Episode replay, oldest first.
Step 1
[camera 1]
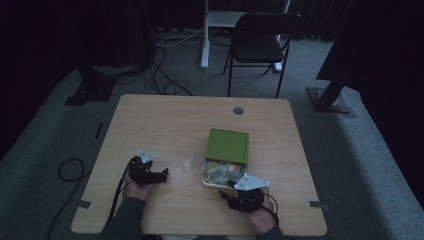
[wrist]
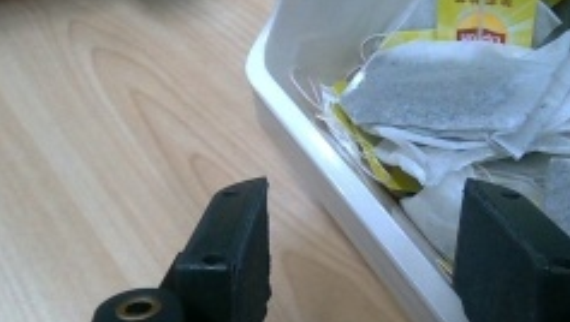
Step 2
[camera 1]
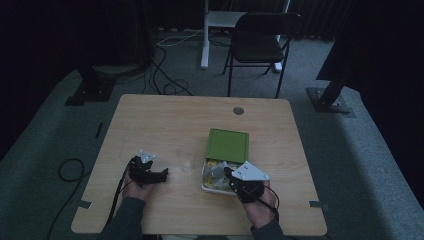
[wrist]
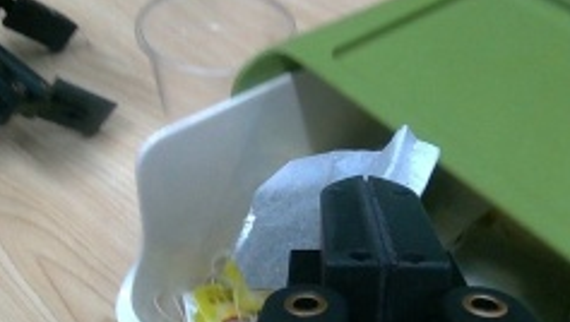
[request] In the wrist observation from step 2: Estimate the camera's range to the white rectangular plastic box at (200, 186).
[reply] 0.175 m
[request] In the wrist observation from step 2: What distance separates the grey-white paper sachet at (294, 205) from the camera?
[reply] 0.162 m
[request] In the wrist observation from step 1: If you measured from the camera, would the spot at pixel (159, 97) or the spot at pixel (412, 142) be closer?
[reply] the spot at pixel (412, 142)
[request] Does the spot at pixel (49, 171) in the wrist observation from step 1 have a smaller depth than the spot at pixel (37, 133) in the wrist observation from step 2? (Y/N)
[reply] Y
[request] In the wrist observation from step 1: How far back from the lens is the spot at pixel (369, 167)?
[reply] 0.173 m
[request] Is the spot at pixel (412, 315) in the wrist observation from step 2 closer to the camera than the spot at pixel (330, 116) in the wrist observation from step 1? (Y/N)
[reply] Y
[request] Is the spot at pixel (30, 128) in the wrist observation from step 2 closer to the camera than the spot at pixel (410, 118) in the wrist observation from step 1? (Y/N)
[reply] N
